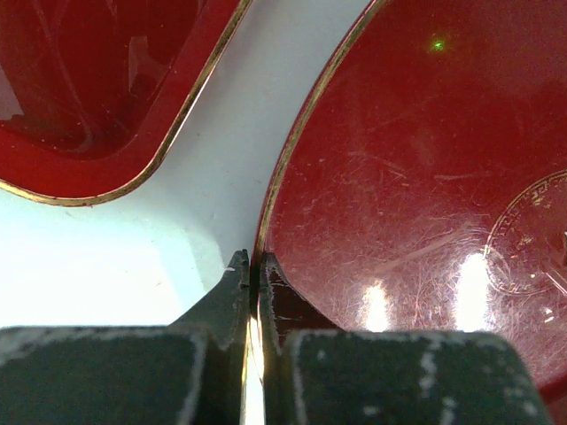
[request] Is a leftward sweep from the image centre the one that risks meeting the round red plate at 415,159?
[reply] no
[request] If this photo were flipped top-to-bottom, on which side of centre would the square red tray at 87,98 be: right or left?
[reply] left
